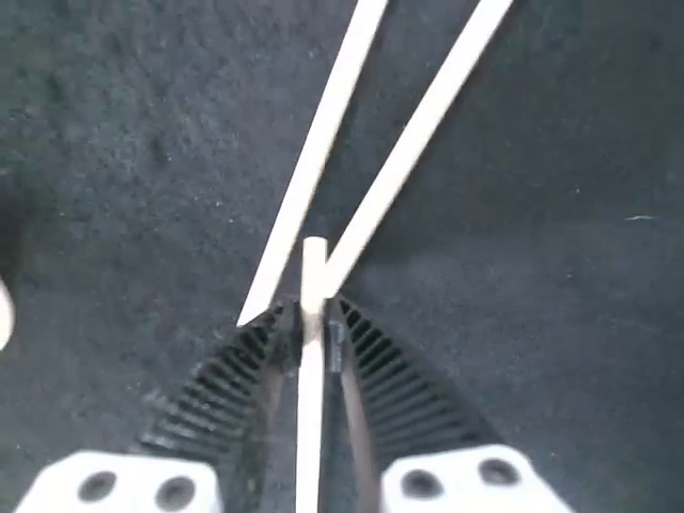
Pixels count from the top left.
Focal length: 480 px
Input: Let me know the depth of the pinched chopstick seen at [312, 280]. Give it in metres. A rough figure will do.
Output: Around 0.13 metres.
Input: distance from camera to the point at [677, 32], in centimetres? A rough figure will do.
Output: Around 11 centimetres.
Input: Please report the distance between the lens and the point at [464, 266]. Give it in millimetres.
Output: Around 137 millimetres.
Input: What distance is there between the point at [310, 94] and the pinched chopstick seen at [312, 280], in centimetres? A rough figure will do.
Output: Around 5 centimetres.
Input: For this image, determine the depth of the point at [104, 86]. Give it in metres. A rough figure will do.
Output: Around 0.14 metres.
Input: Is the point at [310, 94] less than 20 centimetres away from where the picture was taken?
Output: Yes.
